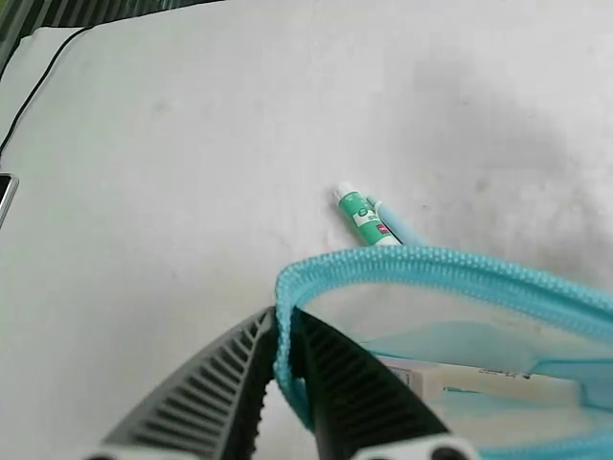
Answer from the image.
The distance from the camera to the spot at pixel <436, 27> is 33 cm.
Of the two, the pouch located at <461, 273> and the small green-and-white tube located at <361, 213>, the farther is the small green-and-white tube.
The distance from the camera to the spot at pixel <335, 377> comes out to 10 cm.
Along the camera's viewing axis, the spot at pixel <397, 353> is 26 cm out.
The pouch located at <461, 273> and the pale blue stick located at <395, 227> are 14 cm apart.
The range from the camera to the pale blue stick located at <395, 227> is 30 cm.
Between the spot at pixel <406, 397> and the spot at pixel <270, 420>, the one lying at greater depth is the spot at pixel <270, 420>.
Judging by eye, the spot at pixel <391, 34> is 34 cm from the camera.
